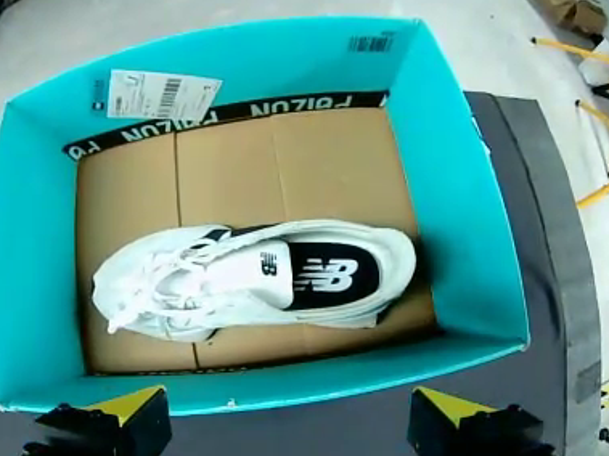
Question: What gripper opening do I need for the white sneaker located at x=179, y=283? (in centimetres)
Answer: 7.3cm

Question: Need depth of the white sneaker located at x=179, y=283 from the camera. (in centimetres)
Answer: 25.7cm

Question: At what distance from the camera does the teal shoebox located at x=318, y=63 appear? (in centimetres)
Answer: 27.9cm

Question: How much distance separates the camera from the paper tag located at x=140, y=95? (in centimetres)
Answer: 27.8cm

